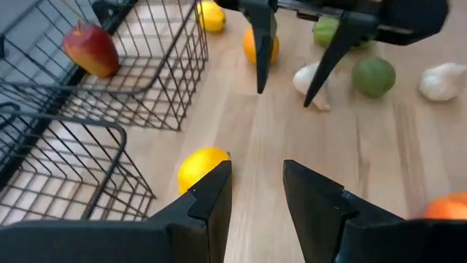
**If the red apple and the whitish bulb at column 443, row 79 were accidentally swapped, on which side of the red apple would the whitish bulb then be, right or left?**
left

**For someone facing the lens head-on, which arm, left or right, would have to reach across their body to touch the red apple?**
left

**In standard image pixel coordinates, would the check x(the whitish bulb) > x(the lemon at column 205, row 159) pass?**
yes

